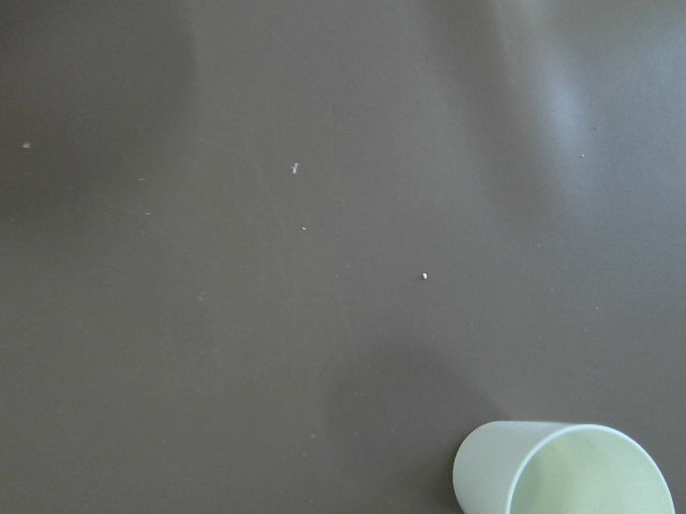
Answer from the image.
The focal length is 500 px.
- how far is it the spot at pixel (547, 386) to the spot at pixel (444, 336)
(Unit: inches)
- Roughly 2.5 inches
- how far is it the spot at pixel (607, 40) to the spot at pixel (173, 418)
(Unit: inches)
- Roughly 13.7 inches
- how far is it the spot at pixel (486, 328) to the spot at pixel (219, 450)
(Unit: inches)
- Roughly 6.0 inches
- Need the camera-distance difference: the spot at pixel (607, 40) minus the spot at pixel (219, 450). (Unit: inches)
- Roughly 3.3 inches
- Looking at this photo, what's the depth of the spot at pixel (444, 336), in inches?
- Roughly 10.6 inches
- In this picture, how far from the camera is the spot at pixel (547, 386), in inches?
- Roughly 10.8 inches
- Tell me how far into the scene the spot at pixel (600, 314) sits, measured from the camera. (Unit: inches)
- Roughly 11.3 inches
